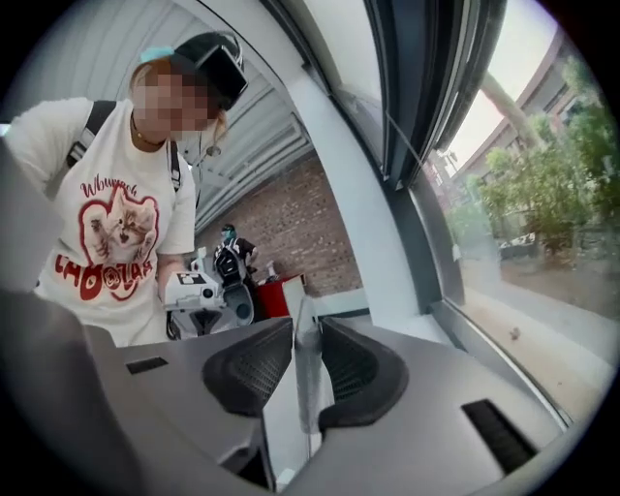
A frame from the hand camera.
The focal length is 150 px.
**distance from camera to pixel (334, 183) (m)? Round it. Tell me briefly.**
Roughly 0.8 m from the viewpoint.

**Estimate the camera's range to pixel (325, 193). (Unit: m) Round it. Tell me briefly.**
Around 2.1 m.

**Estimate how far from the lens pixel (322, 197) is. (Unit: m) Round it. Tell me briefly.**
Roughly 2.1 m.

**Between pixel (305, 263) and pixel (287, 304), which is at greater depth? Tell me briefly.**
Pixel (305, 263) is further away.

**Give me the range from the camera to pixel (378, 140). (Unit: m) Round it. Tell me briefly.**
0.6 m, roughly.

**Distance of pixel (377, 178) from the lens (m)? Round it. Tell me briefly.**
Maybe 0.7 m.

